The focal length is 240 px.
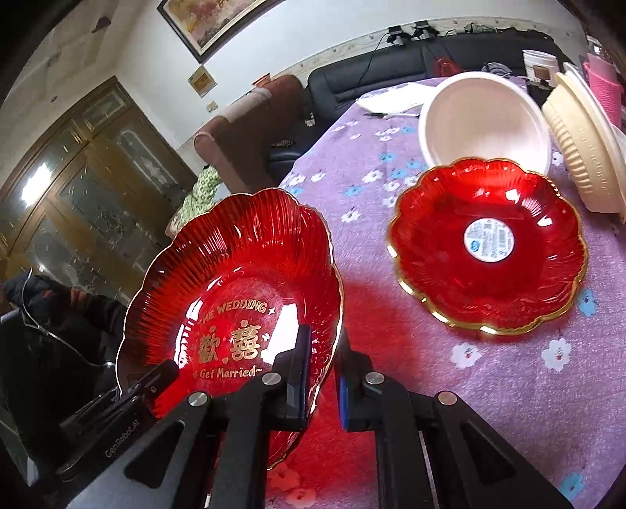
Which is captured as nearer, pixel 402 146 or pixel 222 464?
pixel 222 464

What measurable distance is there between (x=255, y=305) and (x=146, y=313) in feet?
0.38

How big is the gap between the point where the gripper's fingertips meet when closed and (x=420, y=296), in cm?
6.5

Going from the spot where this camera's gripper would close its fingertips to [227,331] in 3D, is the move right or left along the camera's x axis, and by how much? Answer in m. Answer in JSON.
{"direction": "left", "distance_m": 0.070}

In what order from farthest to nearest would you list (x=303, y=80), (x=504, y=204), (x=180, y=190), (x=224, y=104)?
(x=180, y=190)
(x=224, y=104)
(x=303, y=80)
(x=504, y=204)

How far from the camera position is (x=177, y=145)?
2484 millimetres

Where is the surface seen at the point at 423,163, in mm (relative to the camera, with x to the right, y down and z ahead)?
(128, -131, 259)

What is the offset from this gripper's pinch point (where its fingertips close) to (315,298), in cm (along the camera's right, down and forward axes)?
(-0.3, -1.9, 1.5)

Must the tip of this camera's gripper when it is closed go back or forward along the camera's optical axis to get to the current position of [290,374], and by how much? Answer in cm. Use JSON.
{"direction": "back", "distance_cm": 4.9}

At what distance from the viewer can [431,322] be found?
0.15 m

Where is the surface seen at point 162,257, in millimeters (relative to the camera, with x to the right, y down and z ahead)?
(-143, -11, 187)

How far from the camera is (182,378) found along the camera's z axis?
0.16 m

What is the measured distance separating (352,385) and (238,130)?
138.2 centimetres

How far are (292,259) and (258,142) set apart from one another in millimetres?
1341

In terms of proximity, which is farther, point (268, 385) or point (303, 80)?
point (303, 80)

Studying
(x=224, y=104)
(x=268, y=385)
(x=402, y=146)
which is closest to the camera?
(x=268, y=385)

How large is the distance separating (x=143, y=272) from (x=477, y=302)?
319.4cm

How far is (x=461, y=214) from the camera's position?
0.18 m

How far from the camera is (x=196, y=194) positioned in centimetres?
174.9

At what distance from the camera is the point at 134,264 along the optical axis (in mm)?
2284

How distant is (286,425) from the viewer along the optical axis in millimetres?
64

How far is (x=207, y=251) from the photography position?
0.20 m

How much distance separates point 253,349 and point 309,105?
169.4 cm

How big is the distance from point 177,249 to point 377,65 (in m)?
1.50

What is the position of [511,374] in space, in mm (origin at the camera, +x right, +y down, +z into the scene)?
(116, 63, 100)

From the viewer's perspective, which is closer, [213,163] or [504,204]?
[504,204]

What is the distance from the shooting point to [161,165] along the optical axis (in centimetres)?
241.4
